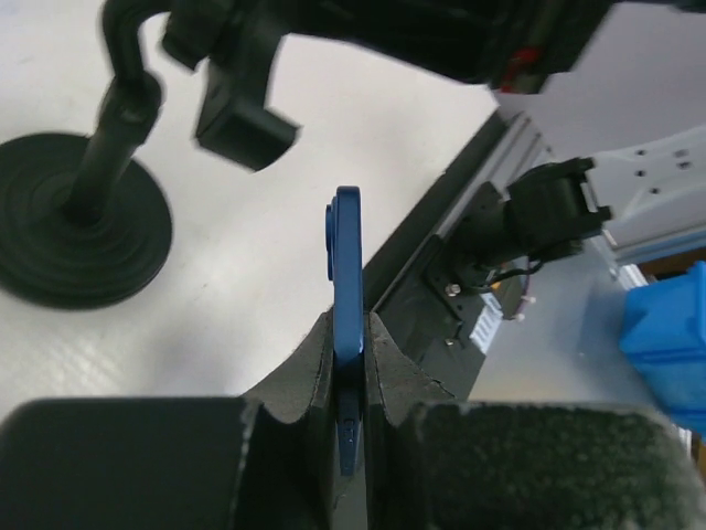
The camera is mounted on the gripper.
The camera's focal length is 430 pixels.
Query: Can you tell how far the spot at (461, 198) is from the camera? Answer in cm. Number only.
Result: 52.0
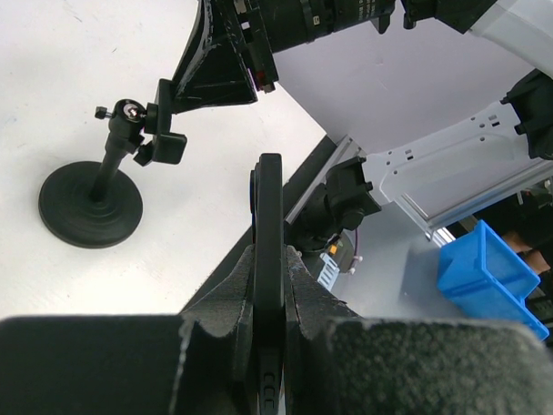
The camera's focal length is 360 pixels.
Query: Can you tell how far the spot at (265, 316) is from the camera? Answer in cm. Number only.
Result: 8.8
